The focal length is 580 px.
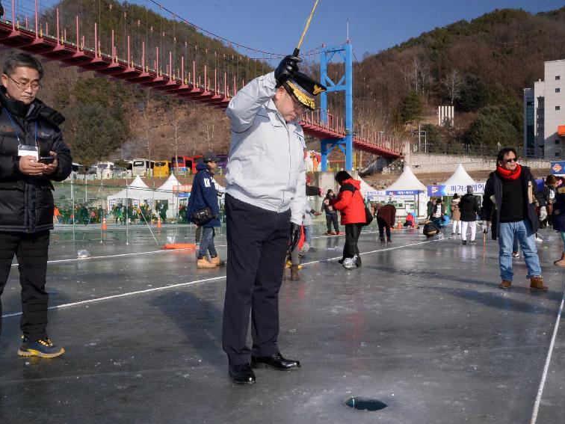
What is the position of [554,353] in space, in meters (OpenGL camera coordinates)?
(1.66, -0.86, -3.49)

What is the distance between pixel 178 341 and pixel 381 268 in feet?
17.5

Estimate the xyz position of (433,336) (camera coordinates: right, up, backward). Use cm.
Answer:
(104, -87, -398)

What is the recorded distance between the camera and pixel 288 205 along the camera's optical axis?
10.7ft

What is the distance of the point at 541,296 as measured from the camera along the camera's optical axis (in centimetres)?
581

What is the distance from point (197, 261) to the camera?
29.3ft

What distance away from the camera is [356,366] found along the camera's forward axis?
10.7 ft

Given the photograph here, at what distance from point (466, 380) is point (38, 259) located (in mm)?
2491

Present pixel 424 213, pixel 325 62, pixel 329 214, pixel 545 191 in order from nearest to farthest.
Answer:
pixel 545 191
pixel 329 214
pixel 424 213
pixel 325 62

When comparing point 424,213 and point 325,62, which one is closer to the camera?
point 424,213

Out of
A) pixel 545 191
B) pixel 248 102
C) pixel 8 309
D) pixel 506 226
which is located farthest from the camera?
pixel 545 191

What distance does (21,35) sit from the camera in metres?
20.6

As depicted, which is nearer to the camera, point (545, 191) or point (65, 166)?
point (65, 166)

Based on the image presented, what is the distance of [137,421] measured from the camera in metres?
2.45

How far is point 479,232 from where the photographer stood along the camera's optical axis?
2062 centimetres

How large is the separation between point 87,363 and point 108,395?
0.66m

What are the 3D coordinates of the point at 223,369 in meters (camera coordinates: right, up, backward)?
(-0.32, -0.87, -3.21)

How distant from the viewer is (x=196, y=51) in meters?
45.8

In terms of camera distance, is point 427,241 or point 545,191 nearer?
point 545,191

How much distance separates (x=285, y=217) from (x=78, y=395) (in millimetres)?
1386

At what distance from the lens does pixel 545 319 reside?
4.58 metres

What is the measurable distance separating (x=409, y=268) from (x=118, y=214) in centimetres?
1183

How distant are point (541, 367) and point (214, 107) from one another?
3206 cm
